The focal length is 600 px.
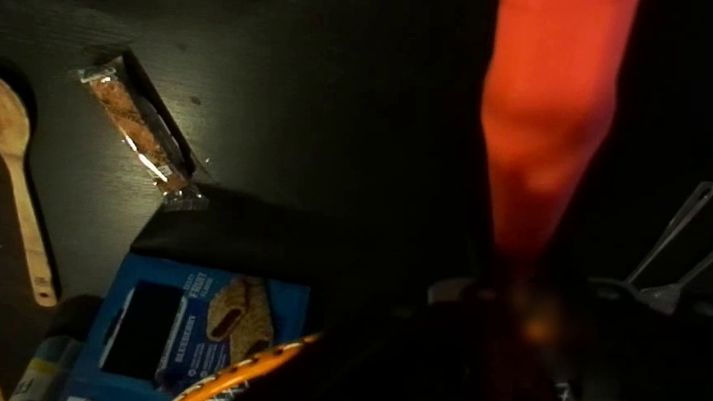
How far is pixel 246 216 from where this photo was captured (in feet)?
2.061

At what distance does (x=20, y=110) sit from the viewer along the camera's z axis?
550 millimetres

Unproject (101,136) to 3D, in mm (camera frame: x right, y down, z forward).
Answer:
(-232, -59, 573)

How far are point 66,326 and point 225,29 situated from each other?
47.4 cm

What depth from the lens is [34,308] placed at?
75.5cm

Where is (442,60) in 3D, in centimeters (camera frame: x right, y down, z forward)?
(7.2, -11.7, 49.6)

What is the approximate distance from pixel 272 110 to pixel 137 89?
0.114 metres

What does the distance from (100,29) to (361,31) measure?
0.210 m

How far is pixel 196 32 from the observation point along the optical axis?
0.499 meters

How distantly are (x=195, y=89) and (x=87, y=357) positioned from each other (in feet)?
0.923

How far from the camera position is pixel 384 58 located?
0.499 m

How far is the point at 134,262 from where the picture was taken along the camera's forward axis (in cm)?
67.3

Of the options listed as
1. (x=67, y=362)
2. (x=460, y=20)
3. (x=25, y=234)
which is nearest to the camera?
(x=460, y=20)

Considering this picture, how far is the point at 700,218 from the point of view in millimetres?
584

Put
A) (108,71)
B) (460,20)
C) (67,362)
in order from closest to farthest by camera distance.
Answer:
1. (460,20)
2. (108,71)
3. (67,362)

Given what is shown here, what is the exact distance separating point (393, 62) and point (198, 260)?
325mm

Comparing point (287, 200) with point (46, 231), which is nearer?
point (287, 200)

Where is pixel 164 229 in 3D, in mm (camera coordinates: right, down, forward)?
(-199, 30, 650)

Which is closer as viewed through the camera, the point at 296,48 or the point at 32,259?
the point at 296,48

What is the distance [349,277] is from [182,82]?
27.7 cm

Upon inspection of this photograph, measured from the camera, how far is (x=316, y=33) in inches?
19.32

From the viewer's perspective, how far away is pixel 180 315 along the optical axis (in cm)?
64.8

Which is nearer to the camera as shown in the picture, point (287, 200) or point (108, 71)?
point (108, 71)
